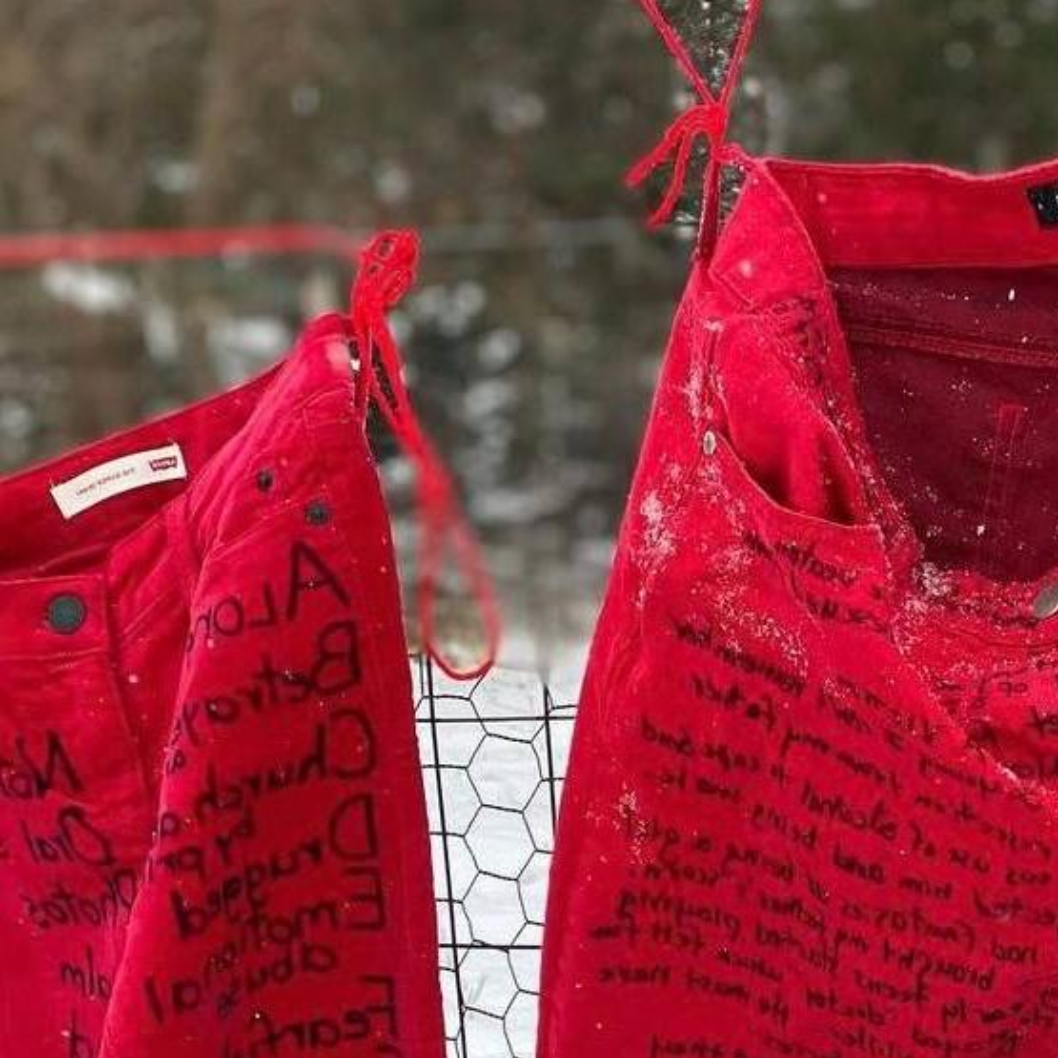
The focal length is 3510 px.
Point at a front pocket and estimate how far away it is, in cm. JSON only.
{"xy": [776, 437], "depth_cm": 126.3}
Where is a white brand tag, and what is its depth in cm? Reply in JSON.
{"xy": [119, 477], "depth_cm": 135.7}
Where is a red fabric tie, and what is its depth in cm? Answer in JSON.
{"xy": [422, 452], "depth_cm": 130.5}
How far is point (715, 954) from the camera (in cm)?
129.1
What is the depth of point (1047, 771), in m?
1.23
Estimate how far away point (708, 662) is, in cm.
126.6
